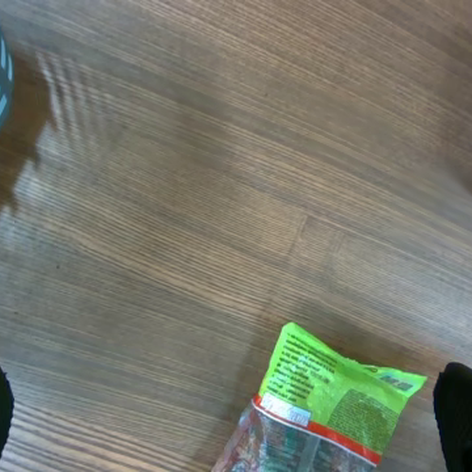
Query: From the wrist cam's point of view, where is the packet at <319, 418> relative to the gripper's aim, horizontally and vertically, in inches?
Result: right by 2.9 inches; down by 8.1 inches
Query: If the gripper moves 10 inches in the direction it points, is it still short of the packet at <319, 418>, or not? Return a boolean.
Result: false
